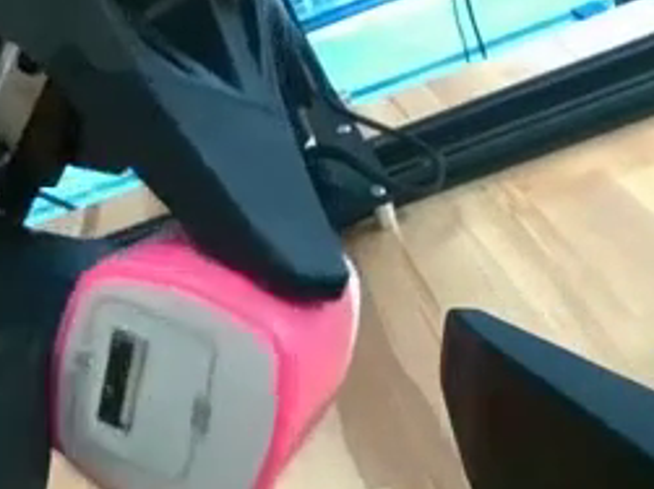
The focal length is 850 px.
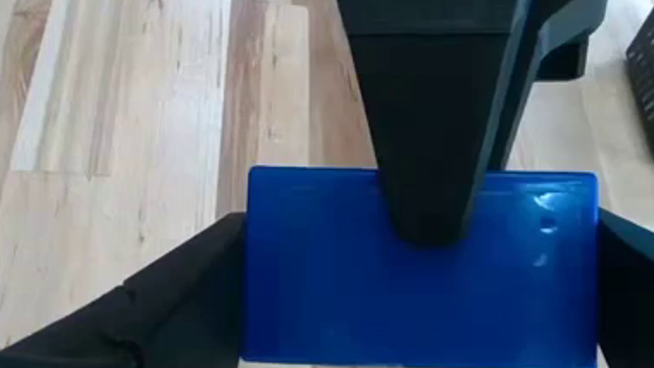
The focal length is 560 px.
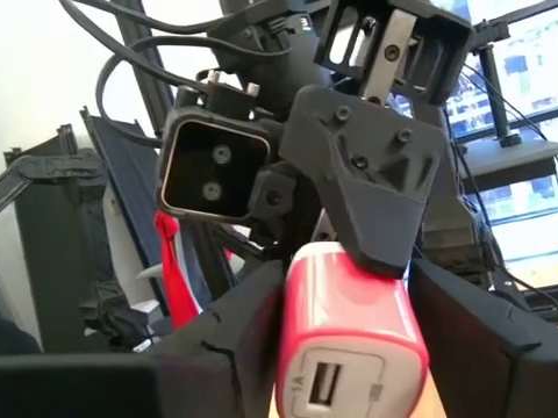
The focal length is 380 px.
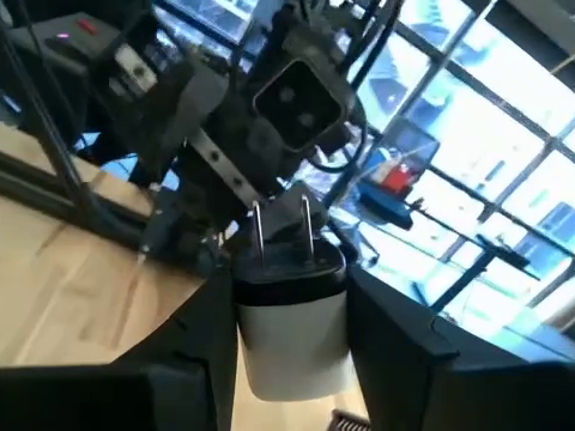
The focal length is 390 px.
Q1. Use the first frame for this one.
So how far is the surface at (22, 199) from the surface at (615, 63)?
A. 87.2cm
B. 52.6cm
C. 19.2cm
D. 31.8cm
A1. B

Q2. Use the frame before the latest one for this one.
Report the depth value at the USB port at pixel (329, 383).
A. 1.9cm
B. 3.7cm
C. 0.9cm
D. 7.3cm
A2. D

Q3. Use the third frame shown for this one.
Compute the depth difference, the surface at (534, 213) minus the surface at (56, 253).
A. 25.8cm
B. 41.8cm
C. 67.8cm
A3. B

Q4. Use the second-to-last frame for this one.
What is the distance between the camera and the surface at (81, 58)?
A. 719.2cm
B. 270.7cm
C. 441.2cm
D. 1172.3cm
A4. B

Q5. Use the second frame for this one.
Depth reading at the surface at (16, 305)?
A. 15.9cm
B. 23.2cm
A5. B

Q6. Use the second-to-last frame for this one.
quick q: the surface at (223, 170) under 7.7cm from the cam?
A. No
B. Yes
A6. A

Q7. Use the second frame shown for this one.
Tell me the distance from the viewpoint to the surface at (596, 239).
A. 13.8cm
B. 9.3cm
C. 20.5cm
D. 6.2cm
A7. B

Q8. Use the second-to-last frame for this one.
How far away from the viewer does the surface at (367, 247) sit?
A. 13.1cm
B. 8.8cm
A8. B

